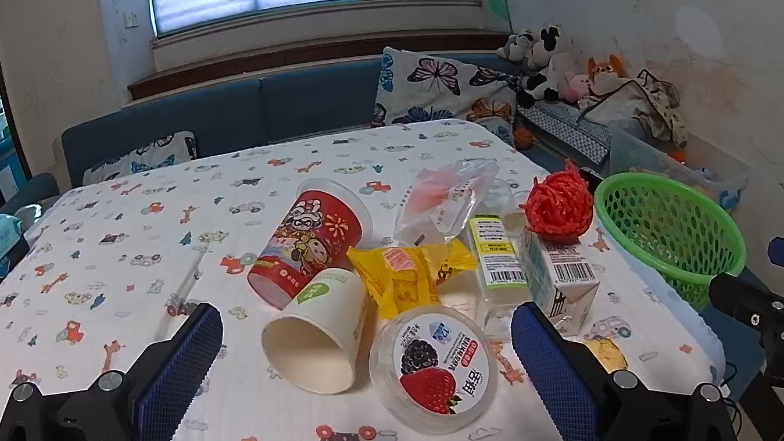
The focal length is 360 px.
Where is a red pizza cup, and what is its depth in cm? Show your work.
Pixel: (327, 220)
Endpoints: (254, 290), (353, 193)
Size in the image = sqrt((353 - 254)^2 + (290 - 193)^2) = 139 px
Real size: about 13.2 cm
Distance = focal length * real size / size in the image = 360 * 13.2 / 139 = 34.2 cm
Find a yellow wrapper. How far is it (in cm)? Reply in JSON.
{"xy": [401, 278], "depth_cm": 28.9}
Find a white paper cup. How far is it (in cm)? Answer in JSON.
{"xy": [311, 341], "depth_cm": 26.0}
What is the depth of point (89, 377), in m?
0.240
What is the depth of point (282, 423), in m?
0.221
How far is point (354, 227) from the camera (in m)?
0.347
